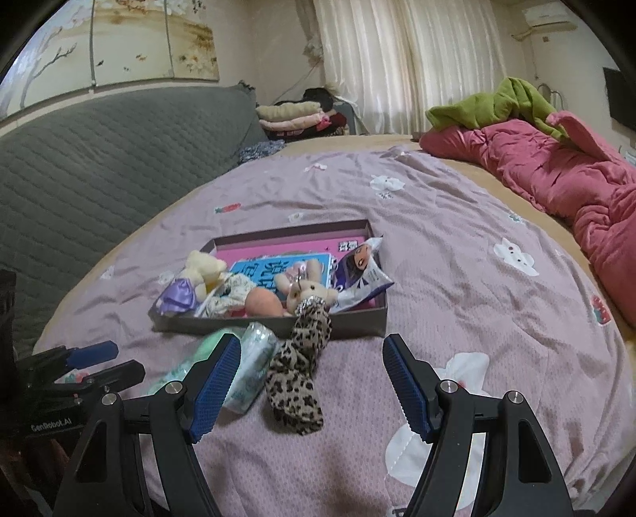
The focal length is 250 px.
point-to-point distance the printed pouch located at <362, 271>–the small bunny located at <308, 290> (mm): 60
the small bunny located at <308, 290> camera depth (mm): 256
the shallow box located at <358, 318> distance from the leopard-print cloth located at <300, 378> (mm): 82
